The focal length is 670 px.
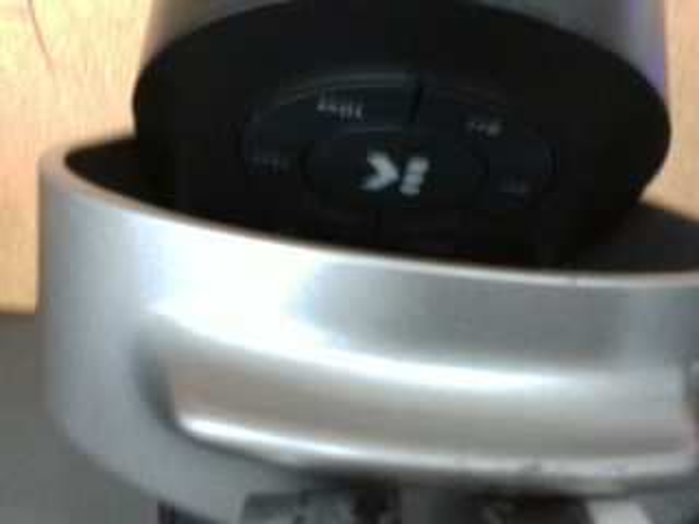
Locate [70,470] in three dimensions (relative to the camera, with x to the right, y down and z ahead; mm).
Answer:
(-183, 132, 425)

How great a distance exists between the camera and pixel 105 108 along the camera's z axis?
48.4cm

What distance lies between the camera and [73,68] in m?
0.471

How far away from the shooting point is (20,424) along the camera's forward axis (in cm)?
45.1

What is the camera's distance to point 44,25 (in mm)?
458

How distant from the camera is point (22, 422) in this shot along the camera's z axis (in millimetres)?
453

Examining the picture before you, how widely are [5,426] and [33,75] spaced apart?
24.3cm

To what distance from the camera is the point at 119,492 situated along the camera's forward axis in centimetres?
41.6

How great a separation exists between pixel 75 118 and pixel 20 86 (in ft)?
0.136

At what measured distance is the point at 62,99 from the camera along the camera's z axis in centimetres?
48.2

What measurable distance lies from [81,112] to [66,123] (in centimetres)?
1.5

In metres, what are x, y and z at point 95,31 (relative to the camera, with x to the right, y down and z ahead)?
(-0.181, -0.157, 0.459)

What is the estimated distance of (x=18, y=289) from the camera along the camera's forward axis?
1.823 ft

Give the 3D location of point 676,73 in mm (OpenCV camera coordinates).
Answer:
(221, -132, 472)

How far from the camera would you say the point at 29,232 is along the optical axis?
0.531 meters

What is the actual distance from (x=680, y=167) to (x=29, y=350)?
51.6 centimetres
